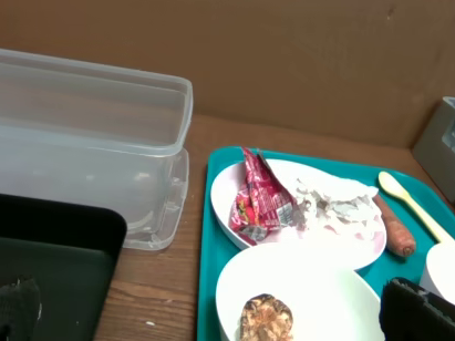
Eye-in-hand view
> The bowl at pixel 290,270 — depth (m)?
0.283 metres.
> The red wrapper — depth (m)?
0.362 metres.
> In order to align with the red wrapper, should the arm translate left or right?
Right.
